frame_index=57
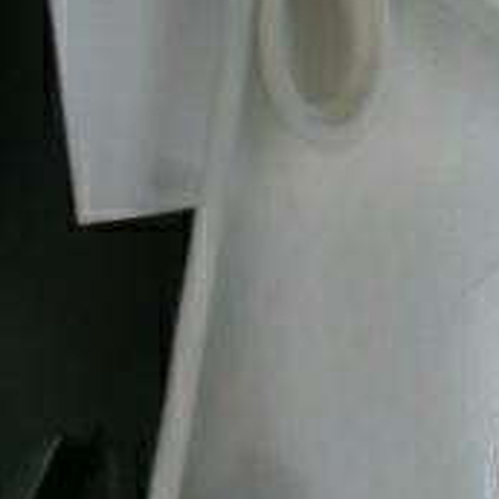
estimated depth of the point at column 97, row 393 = 206 millimetres
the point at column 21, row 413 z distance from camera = 207 millimetres
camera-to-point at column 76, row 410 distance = 207 millimetres
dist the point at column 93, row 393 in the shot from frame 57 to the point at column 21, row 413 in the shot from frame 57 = 31 millimetres
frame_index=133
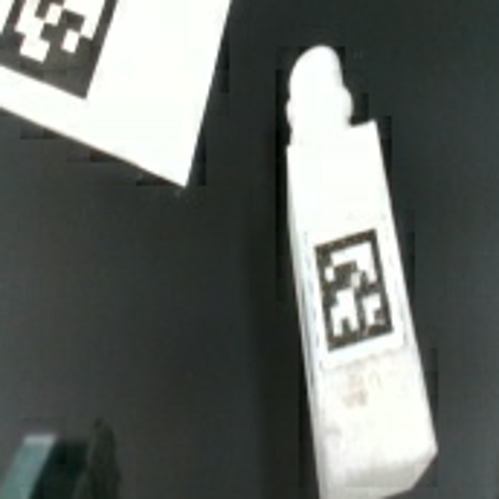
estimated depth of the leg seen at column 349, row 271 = 136 millimetres
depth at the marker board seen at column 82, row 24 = 210 millimetres
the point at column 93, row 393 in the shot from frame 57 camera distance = 206 millimetres
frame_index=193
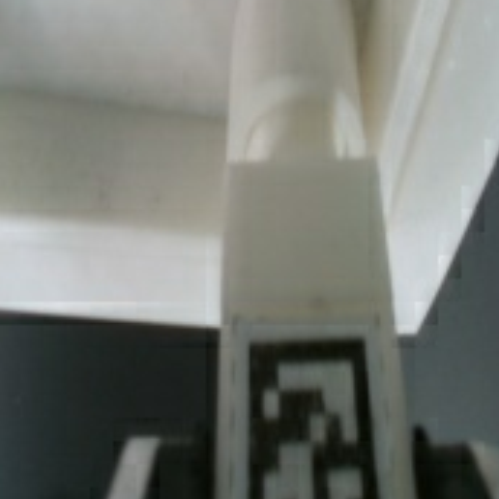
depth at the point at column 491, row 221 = 163 millimetres
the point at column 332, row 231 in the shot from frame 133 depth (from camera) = 140 millimetres
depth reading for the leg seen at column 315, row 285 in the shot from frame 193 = 73 millimetres
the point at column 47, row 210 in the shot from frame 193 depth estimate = 124 millimetres
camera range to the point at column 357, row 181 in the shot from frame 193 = 78 millimetres
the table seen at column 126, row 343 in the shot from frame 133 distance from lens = 170 millimetres
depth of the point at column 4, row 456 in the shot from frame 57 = 209 millimetres
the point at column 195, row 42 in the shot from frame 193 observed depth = 125 millimetres
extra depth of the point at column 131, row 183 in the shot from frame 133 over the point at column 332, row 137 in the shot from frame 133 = 39 millimetres
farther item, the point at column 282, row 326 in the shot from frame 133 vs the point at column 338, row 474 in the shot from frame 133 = the point at column 282, row 326 in the shot from frame 133
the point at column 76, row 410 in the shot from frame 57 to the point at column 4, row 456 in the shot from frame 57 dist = 34 millimetres
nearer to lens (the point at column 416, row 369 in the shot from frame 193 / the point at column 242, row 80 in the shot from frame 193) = the point at column 242, row 80 in the shot from frame 193
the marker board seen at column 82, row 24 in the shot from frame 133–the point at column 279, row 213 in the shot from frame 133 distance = 104 millimetres
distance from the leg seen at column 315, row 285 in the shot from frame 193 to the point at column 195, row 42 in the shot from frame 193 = 68 millimetres
